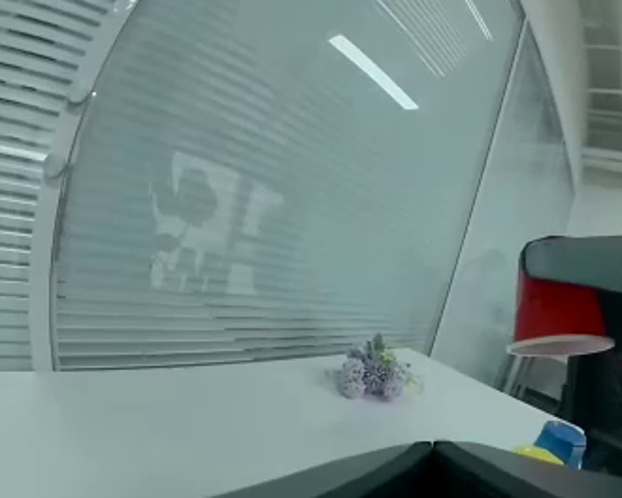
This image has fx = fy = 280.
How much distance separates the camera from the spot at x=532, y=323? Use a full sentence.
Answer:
The camera is separated from the spot at x=532, y=323 by 12.6 centimeters.
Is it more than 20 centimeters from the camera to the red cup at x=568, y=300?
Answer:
no
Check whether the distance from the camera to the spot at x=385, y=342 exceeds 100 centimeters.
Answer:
no
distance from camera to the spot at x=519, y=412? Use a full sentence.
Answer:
The spot at x=519, y=412 lies at roughly 47.3 centimeters from the camera.
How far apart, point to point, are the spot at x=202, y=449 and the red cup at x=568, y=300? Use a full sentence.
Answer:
Between the spot at x=202, y=449 and the red cup at x=568, y=300, the distance is 39.9 centimeters.
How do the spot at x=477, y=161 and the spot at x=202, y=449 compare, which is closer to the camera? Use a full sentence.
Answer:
Looking at the spot at x=477, y=161 and the spot at x=202, y=449, what sits nearer the lens is the spot at x=202, y=449.
